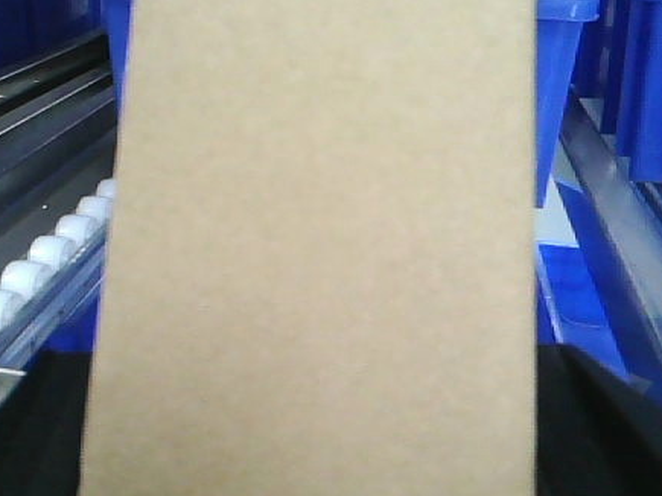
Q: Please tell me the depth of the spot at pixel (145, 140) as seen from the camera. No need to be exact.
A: ~8 cm.
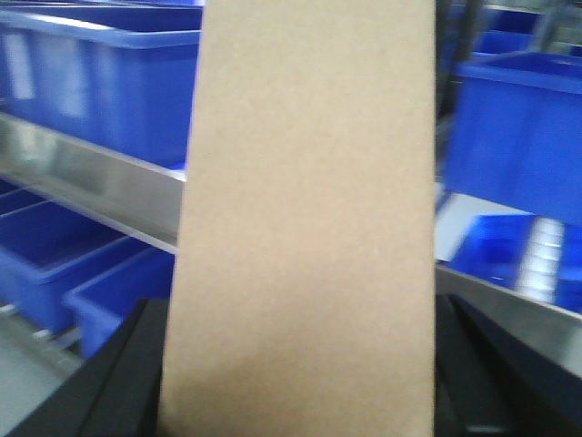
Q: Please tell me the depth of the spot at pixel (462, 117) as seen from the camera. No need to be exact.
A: ~59 cm.
